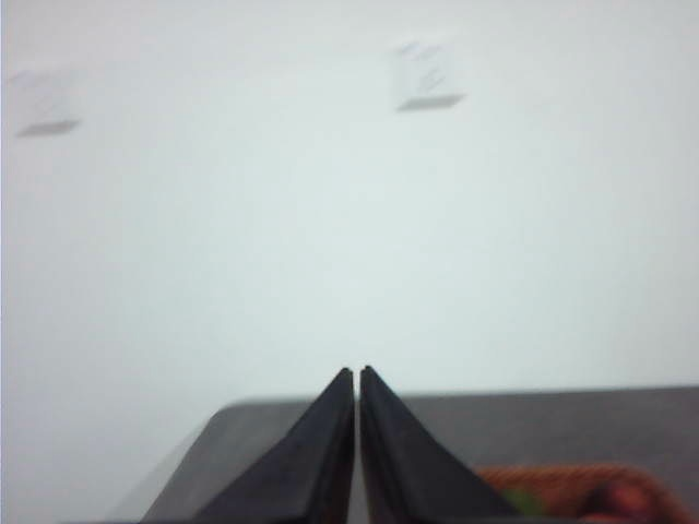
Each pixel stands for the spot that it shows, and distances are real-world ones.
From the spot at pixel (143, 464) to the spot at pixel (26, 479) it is 19.6 cm.
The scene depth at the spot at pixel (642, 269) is 75.7 cm.
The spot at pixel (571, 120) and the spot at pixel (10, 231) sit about 83.6 cm from each other.
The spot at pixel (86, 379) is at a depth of 77.6 cm.
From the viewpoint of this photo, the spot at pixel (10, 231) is 73.5 cm away.
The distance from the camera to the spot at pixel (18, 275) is 74.5 cm.
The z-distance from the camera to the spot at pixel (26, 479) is 80.7 cm.
